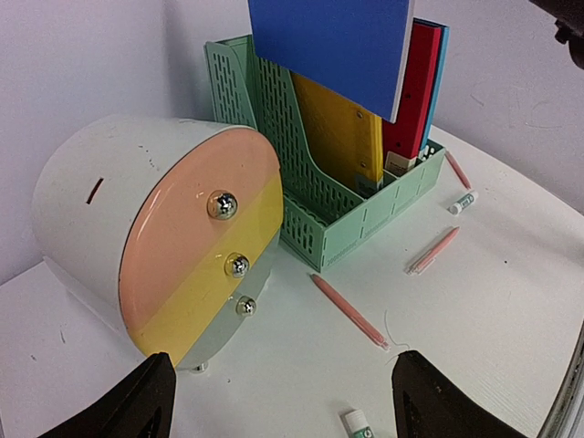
How far from the camera would you say the yellow folder at x=342, y=137 is? A rough figure will do.
=> roughly 41 cm
What is the depth value of pixel x=212, y=338? A rough figure will do.
=> roughly 30 cm
I need the actual distance from the yellow folder at x=342, y=137 to pixel x=47, y=123, not the on-screen one. A rough figure will do.
=> roughly 45 cm
Quick one: depth of pixel x=94, y=154? A rough figure will do.
=> roughly 23 cm
